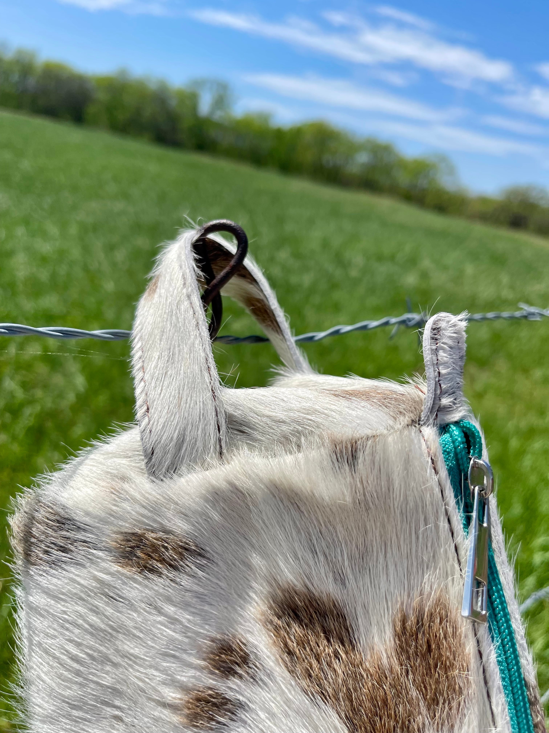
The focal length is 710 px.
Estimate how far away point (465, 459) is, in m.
0.184
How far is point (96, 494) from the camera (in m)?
0.187
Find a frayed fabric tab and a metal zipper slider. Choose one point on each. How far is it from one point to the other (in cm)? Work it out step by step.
Frayed fabric tab: pixel (444, 369), depth ≈ 18.9 cm
Metal zipper slider: pixel (479, 544), depth ≈ 17.6 cm
Difference in the image plane ≈ 4.4 cm
Depth difference = 18.9 - 17.6 = 1.3 cm
Distance = √(difference in the image plane² + depth difference²) = √(4.4² + 1.3²) = 4.6 cm
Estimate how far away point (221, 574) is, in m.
0.174
